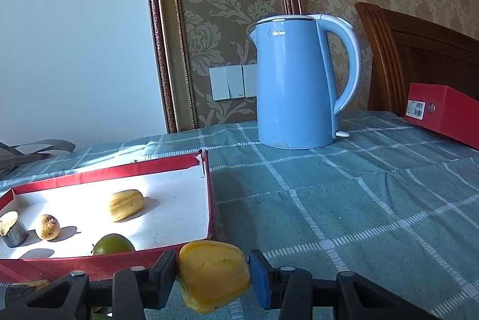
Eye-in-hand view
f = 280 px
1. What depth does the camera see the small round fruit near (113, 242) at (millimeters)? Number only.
207
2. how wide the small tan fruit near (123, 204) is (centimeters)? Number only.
2.8
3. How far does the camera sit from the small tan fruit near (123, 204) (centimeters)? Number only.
29.1
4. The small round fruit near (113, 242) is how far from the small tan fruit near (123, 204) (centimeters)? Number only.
9.0
